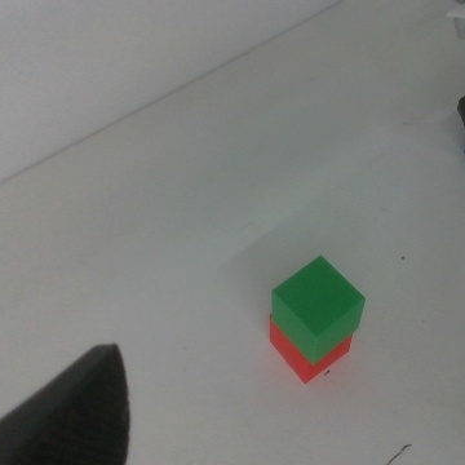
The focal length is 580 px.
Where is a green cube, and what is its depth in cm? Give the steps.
Pixel: (317, 299)
Endpoints: (287, 335), (346, 281)
Apparent size = sqrt((346 - 287)^2 + (335 - 281)^2) = 80 px
Real size ≈ 6.2 cm
Depth = focal length * real size / apparent size = 580 * 6.2 / 80 = 45.0 cm
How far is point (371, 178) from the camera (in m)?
0.65
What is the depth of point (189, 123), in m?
0.70
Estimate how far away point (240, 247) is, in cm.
59.2
